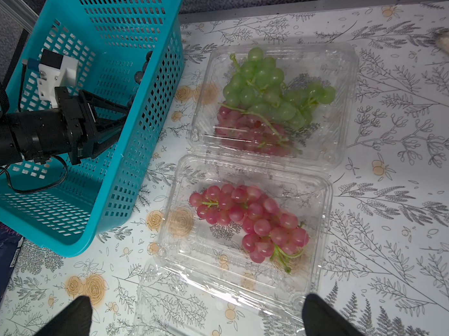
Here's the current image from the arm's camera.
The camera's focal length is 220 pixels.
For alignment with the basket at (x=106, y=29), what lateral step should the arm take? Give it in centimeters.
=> 15.9 cm to the left
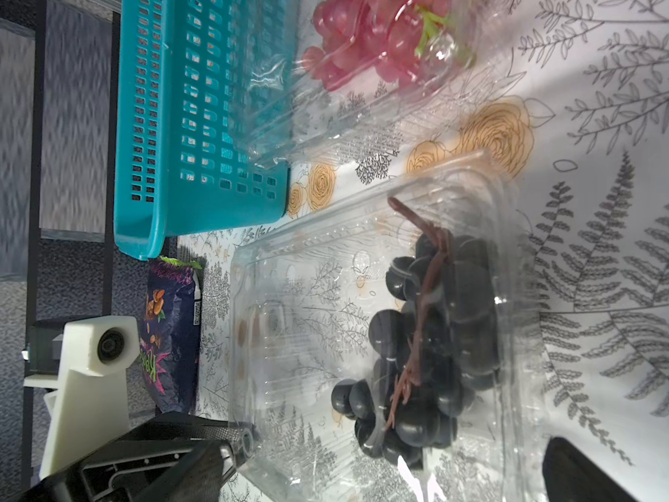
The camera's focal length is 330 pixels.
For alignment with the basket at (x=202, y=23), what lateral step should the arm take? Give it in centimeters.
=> 12.1 cm to the left
